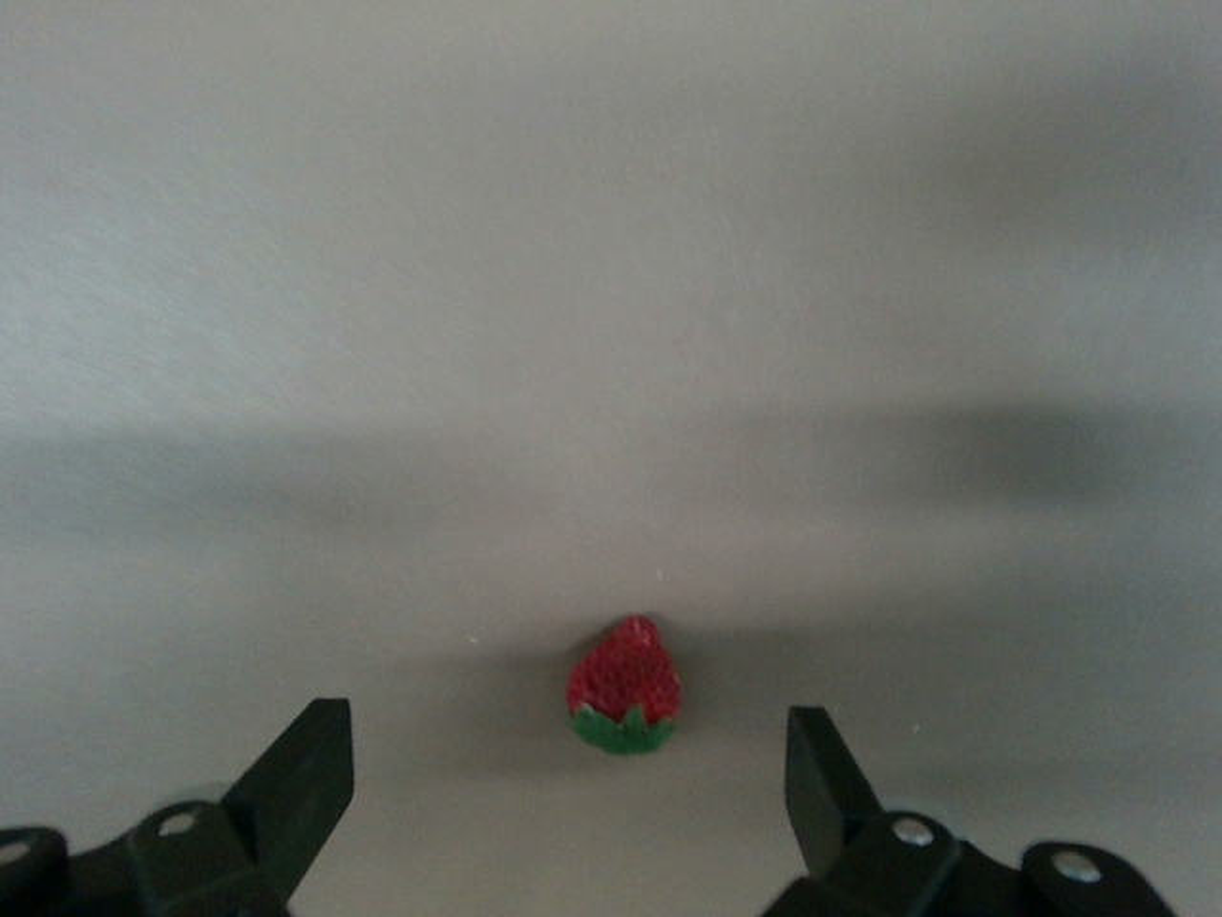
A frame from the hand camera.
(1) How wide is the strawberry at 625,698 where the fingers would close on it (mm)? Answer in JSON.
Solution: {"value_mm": 33}
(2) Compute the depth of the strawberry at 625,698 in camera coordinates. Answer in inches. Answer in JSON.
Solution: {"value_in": 7.9}
